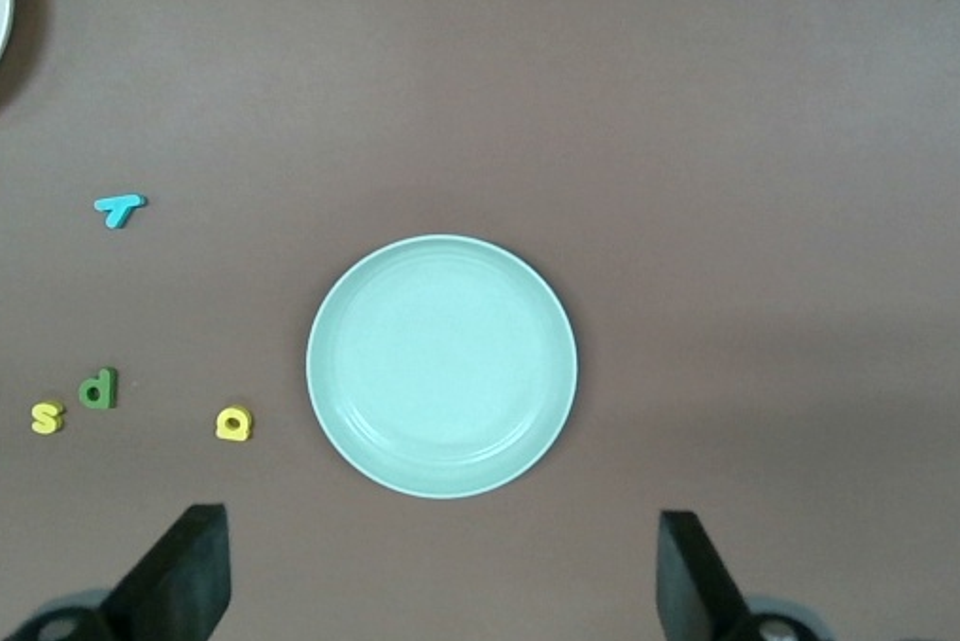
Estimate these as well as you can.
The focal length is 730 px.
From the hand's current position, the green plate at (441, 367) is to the left.
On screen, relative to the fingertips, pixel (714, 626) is lower.
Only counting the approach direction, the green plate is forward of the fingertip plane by 15.3 inches.
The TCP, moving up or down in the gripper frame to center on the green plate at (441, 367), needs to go 2.7 inches down.
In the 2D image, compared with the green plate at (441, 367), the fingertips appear lower.
